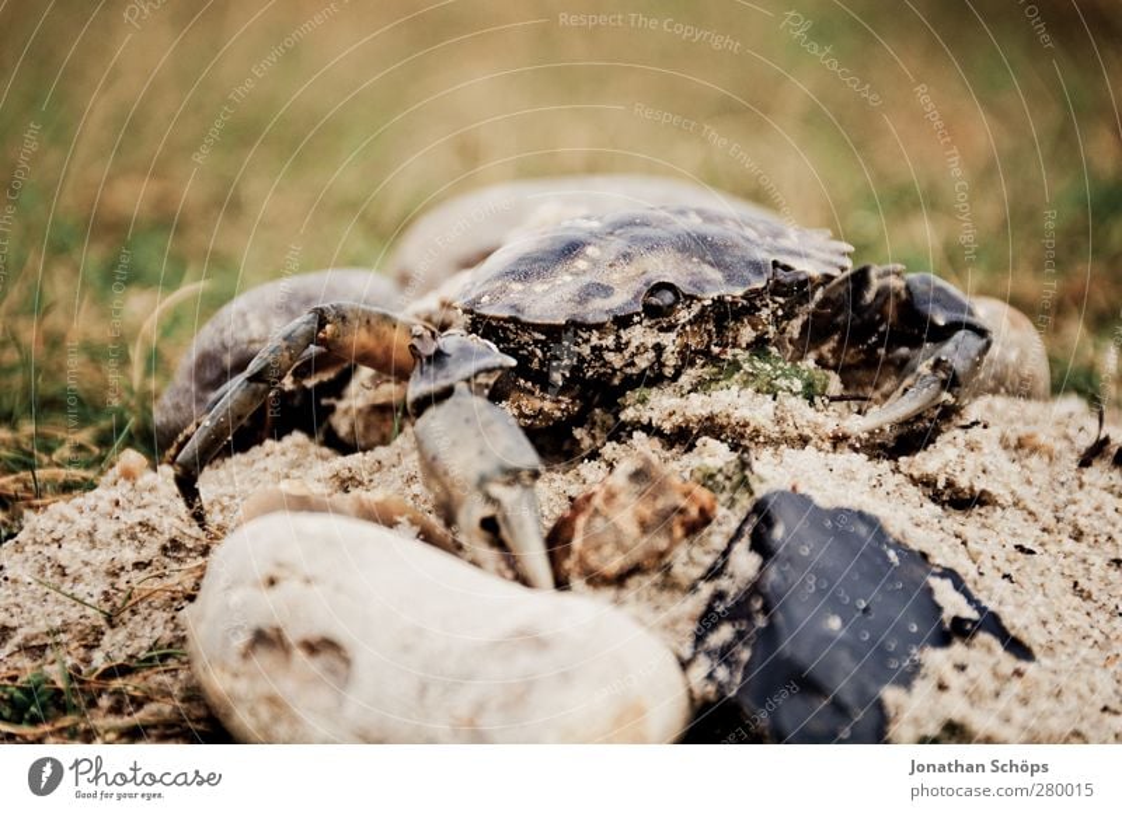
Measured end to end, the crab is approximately 12 cm.
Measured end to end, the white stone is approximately 7 cm.
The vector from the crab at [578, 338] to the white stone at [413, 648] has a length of 6 cm.
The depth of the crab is 24 cm.
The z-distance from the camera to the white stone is 21 cm.
